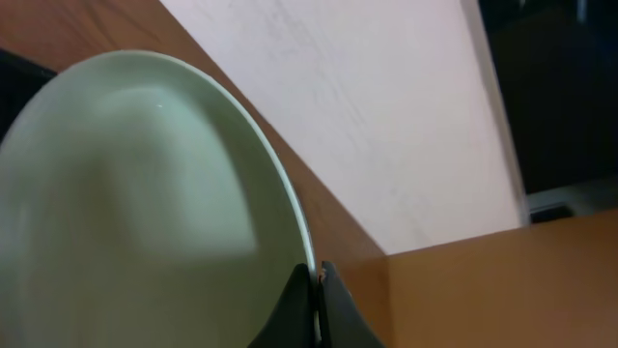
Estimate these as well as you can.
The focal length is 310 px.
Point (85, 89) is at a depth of 125 millimeters.
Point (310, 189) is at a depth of 655 millimeters.
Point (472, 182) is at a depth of 670 millimeters.
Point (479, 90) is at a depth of 512 millimeters.
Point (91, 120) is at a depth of 128 millimeters.
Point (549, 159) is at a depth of 648 millimeters.
